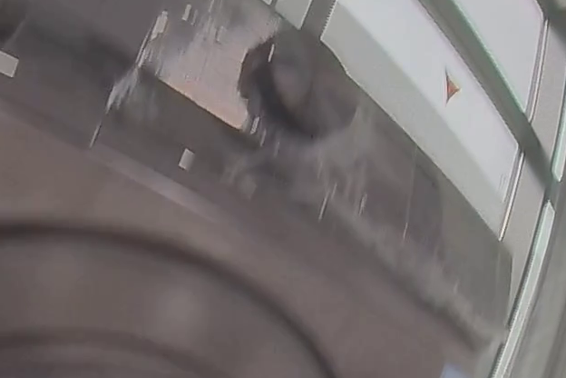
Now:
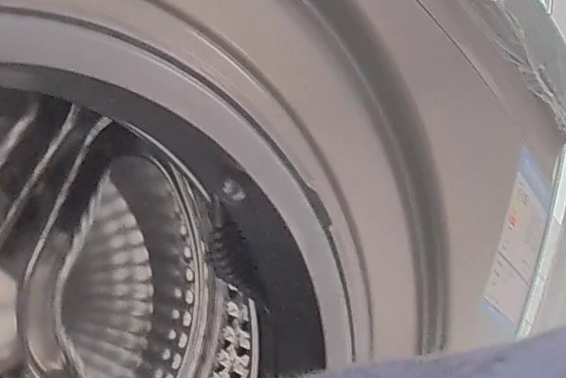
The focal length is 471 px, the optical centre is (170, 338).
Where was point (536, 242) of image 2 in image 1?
out of view
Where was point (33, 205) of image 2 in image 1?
hidden
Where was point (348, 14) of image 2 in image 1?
[300, 326]
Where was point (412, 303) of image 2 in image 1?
out of view
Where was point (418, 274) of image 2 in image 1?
out of view
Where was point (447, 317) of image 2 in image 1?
out of view
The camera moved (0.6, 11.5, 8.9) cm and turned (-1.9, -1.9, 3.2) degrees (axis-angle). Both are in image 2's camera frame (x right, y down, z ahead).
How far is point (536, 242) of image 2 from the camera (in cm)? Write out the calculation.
Same point in image 1: out of view, so can't triangulate
Depth by eye ≈ 27.1 cm
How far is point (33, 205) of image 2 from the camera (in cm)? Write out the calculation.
Same point in image 1: hidden, so can't triangulate
Depth by eye ≈ 39.8 cm
